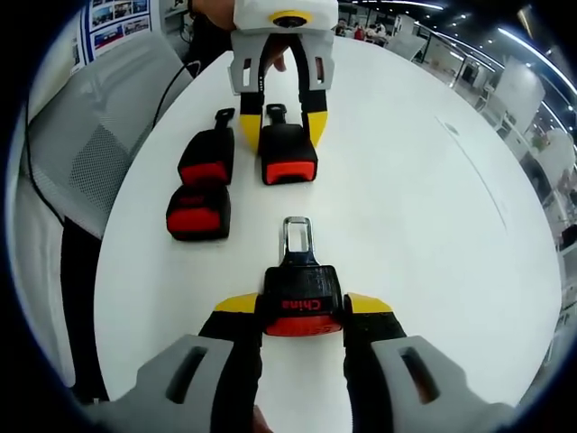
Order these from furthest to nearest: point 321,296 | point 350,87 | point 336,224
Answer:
point 350,87 → point 336,224 → point 321,296

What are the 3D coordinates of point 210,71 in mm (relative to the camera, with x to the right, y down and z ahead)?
(-223, -383, 364)

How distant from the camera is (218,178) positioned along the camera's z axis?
0.163 meters

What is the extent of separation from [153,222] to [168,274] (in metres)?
0.060

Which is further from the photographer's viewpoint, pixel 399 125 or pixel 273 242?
pixel 399 125

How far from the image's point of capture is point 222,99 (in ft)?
0.911

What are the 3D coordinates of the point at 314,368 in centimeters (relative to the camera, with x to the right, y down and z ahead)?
(1.4, 11.0, 10.5)

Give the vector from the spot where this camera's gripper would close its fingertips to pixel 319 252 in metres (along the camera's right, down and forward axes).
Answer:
(0.017, -0.032, 0.029)

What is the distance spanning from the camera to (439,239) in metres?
0.169

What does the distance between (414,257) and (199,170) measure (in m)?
0.217

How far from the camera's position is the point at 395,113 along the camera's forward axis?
0.931 feet

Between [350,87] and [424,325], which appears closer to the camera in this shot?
[424,325]

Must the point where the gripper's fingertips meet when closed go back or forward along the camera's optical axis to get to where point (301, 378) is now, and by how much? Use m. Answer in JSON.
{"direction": "back", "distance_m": 0.025}

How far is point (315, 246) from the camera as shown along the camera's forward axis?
15.6 cm

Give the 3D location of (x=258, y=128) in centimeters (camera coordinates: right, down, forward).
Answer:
(-3.5, -8.5, 17.1)

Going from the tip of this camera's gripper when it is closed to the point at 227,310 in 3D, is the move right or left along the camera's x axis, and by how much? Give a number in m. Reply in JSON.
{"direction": "left", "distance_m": 0.038}

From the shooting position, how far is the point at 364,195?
19.0cm

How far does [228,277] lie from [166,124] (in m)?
0.278

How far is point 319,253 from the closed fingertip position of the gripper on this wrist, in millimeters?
45

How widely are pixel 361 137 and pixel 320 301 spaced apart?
0.728 feet

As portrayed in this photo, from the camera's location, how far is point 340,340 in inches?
4.63

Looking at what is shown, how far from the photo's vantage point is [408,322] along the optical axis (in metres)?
0.123

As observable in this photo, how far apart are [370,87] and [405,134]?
6.64 inches

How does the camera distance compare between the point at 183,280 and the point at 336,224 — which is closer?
the point at 183,280

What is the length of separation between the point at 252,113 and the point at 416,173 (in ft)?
0.709

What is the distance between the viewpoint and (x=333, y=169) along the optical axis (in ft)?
0.673

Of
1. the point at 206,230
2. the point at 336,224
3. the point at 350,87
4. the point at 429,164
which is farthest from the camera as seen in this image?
the point at 350,87
